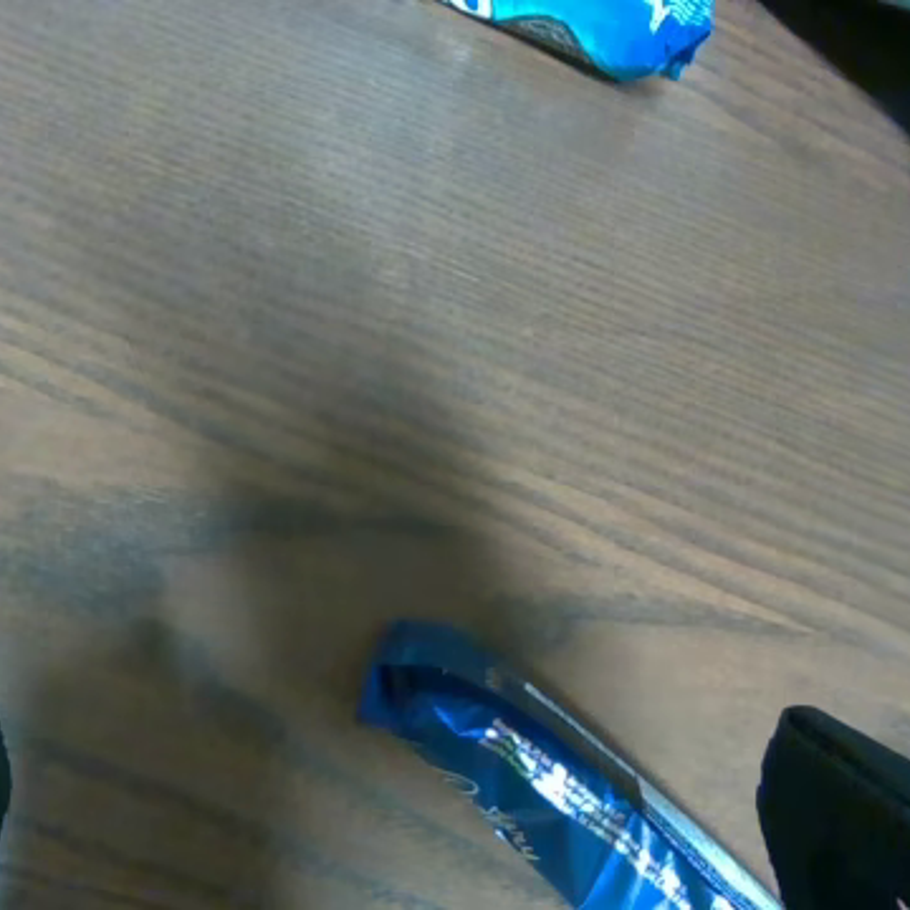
Question: need to line up on the blue-edged packet at [570, 807], how much each way
Reply in plain English.
Answer: To line the gripper up with the blue-edged packet at [570, 807], it should move 44 mm right and 77 mm down.

